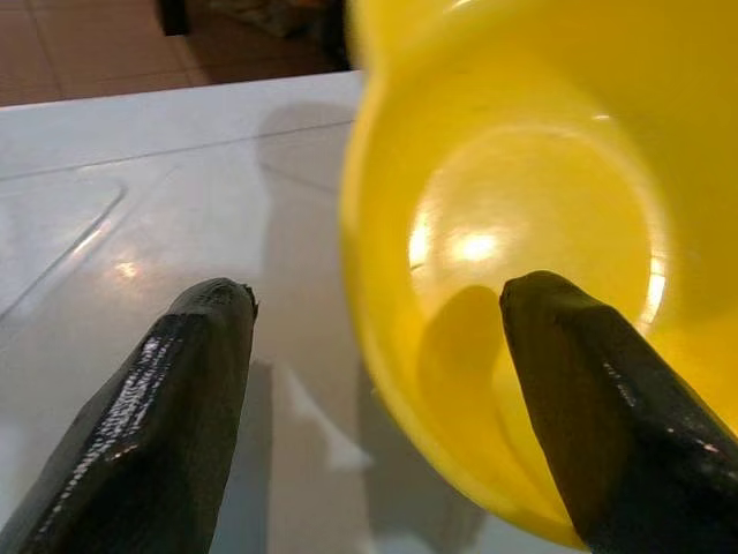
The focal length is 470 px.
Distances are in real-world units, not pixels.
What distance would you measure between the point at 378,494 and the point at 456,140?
8.9 cm

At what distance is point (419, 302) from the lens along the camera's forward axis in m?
0.11

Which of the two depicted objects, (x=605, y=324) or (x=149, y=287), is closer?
(x=605, y=324)

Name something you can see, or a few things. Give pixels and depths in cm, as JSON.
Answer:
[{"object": "bowl", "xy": [520, 208], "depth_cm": 12.6}]

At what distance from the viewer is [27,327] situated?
0.11 metres

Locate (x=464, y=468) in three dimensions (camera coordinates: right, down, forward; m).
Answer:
(0.015, 0.031, 0.073)

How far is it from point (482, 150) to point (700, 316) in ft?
0.25

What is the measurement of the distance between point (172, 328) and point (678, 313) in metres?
0.13

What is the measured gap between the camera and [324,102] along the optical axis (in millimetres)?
173

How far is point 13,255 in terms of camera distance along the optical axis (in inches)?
4.64

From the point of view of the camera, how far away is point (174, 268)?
12.6 cm

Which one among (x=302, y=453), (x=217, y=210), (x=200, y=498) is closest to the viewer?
(x=200, y=498)

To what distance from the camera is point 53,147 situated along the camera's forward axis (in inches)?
5.42

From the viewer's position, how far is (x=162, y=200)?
13.6 centimetres

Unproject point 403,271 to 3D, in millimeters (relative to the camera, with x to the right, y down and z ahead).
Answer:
(8, 0, 112)

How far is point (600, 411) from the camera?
2.59 inches

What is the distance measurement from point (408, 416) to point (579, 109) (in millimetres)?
99
